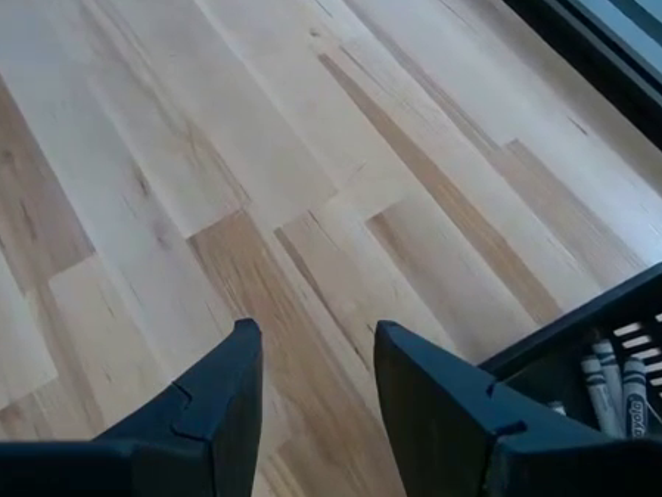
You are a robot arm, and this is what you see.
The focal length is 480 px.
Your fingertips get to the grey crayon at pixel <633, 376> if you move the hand 15.9 cm to the right, 7.7 cm down and 9.8 cm forward.
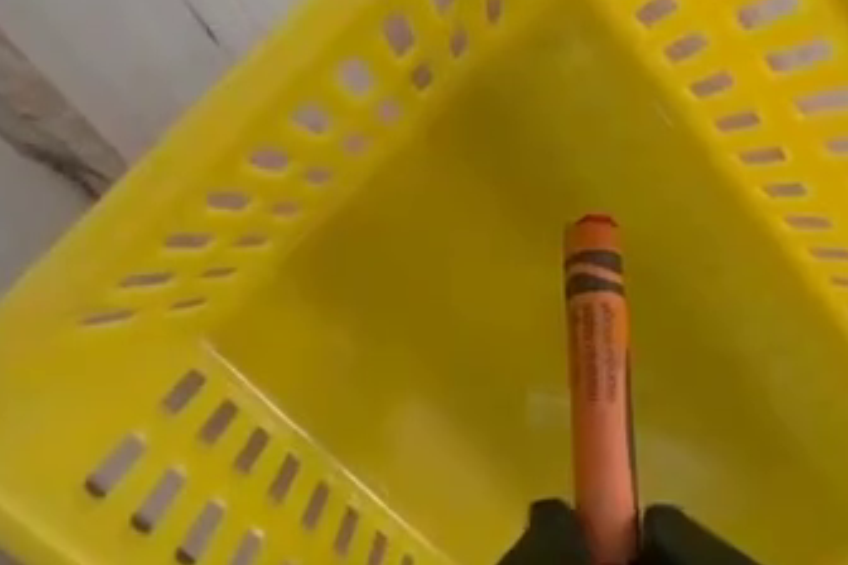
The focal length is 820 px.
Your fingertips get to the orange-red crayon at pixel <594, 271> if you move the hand 0.4 cm to the left, 3.4 cm up and 0.7 cm forward.
